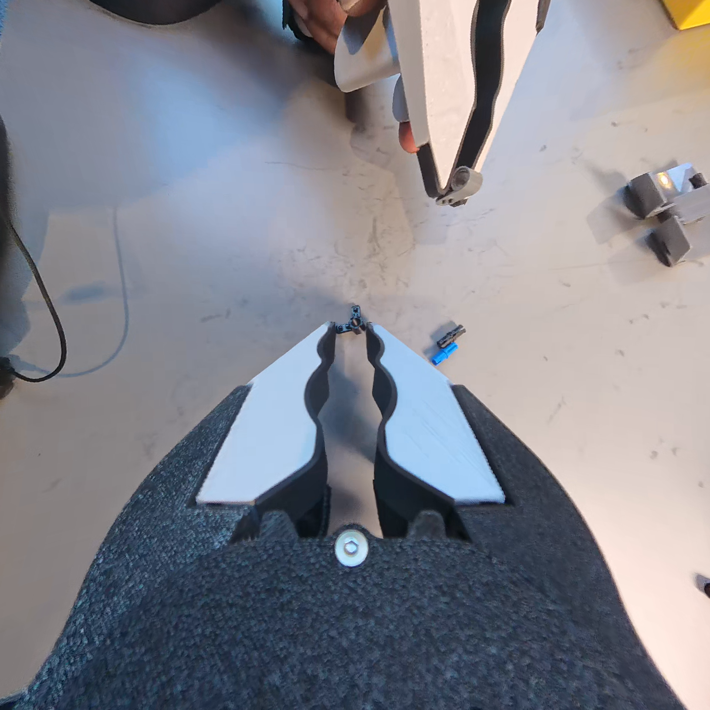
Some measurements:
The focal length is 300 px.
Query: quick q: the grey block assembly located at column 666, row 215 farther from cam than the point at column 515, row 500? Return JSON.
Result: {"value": true}
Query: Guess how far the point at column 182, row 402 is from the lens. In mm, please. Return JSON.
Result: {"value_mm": 147}
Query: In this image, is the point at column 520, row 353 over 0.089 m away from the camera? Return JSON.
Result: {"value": true}
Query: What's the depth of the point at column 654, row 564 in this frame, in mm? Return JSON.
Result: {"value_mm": 147}
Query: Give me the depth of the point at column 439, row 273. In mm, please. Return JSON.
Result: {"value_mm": 165}
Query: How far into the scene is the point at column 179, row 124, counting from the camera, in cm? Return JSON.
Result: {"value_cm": 16.9}
